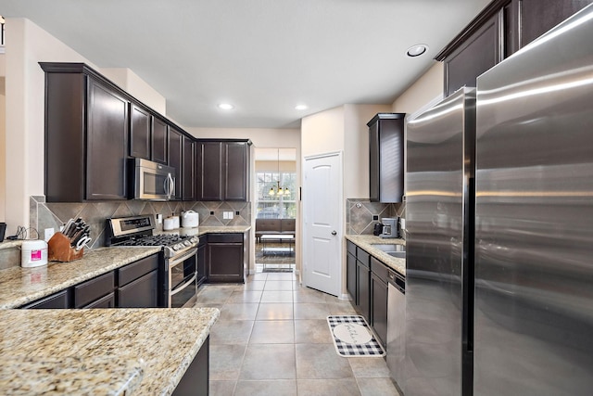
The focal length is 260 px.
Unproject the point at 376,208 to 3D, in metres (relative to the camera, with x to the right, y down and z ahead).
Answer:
(1.14, 0.14, 3.64)

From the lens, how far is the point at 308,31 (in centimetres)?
207

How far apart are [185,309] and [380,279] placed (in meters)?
1.76

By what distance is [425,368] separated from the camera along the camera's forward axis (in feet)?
4.41

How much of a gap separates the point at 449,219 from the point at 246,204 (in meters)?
4.03

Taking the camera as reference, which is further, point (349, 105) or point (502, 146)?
point (349, 105)

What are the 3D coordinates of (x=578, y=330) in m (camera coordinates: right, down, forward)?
(0.68, 0.32, 0.61)

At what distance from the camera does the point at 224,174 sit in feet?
14.8

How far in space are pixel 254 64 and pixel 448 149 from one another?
2.16 m

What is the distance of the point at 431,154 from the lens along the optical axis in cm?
128

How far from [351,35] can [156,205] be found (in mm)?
3417

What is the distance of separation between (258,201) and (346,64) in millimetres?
6477

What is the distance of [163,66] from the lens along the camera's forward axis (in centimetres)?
264

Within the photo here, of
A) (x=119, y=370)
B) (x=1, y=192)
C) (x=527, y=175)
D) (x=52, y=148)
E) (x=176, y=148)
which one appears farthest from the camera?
(x=176, y=148)

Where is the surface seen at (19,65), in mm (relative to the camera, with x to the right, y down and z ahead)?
(-2017, -966, 1868)

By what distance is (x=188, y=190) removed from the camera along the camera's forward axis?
4207 millimetres

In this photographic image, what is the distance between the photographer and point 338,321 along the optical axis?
9.71ft

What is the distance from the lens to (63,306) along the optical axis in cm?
148

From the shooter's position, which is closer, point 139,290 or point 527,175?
point 527,175

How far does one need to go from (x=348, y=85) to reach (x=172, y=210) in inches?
135

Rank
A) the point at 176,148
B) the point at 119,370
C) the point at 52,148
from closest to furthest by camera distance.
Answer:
the point at 119,370
the point at 52,148
the point at 176,148

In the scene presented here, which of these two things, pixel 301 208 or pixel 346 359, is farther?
pixel 301 208

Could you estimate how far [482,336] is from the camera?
91 centimetres
